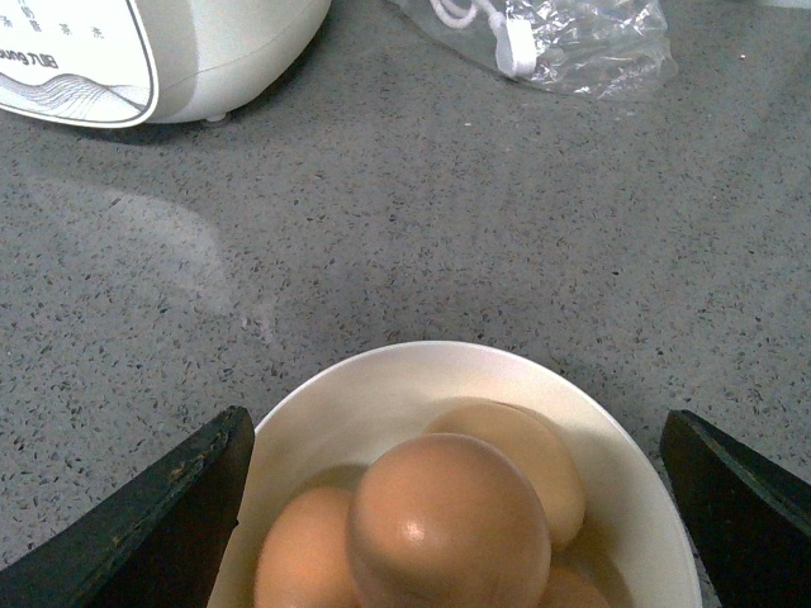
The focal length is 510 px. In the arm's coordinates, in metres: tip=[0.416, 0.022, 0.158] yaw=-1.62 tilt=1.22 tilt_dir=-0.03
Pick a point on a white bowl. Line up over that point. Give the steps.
White bowl: at (375, 399)
Spot straight below the gripper: (446, 423)
Gap right in the image ~ -0.019 m
Gap up in the image ~ 0.031 m
Image right, in the arm's axes = (cos(yaw), sin(yaw)) = (cos(-1.62), sin(-1.62)) = (-0.049, -0.999)
Image up, in the arm's axes = (-sin(yaw), cos(yaw)) = (0.999, -0.049)
Move = gap right * image right + gap up * image up = -0.019 * (-0.049, -0.999) + 0.031 * (0.999, -0.049) = (0.032, 0.017) m
Target = tip + move = (0.416, 0.022) + (0.032, 0.017) = (0.448, 0.039) m
Distance to move = sqrt(0.032**2 + 0.017**2) = 0.036 m
Lined up already (within 0.02 m)? 0.036 >= 0.02, so no
